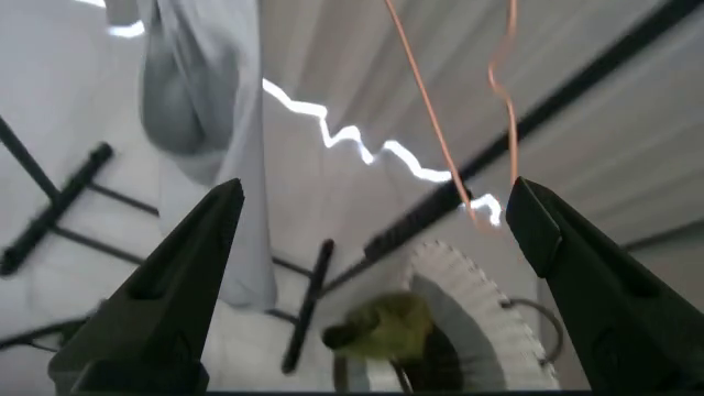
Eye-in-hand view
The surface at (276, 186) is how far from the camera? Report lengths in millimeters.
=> ~1188mm
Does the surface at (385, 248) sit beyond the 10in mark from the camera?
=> yes
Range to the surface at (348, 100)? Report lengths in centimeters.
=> ~120.5cm
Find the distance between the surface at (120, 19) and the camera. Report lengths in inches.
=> ~47.0in
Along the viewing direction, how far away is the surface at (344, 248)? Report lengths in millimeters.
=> ~1187mm
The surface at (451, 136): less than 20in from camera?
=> no
